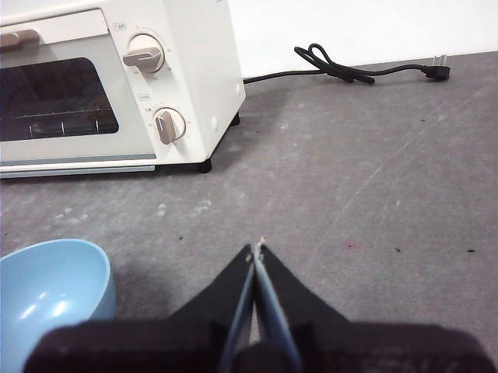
the move, not forward, that aims the claw at the cream oven?
left 5.9 inches, up 1.4 inches
Gripper frame: the bowl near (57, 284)'s up/down offset from the tool axis?
down 4.1 inches
How far is the bowl laterally from where the fingertips are?
left 6.3 inches
What forward distance along the approach axis separates the fingertips from the cream oven?
10.8 inches
How far must I push the gripper forward so the fingertips line up with the bowl?
4.8 inches
